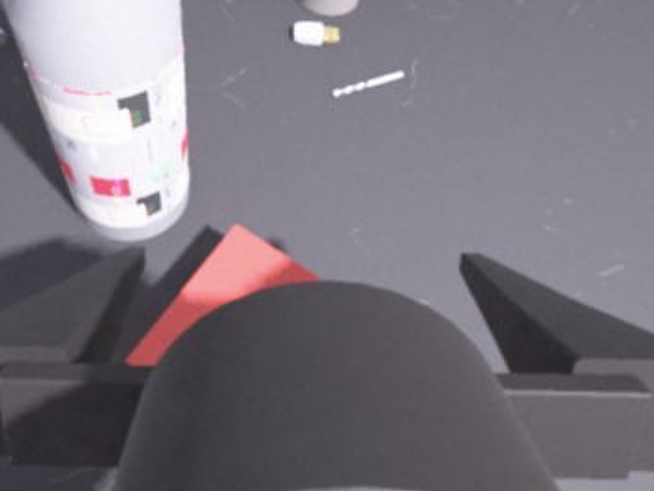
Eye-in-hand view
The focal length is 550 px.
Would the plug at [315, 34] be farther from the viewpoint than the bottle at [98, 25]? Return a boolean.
True
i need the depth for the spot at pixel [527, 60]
41.8 centimetres.
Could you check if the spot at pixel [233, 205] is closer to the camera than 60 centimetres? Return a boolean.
True
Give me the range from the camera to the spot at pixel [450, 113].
37.8 centimetres.
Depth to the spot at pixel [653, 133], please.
40.1 centimetres.
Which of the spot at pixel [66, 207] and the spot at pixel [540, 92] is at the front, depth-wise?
The spot at pixel [66, 207].
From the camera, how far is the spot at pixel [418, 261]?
31.9 centimetres.
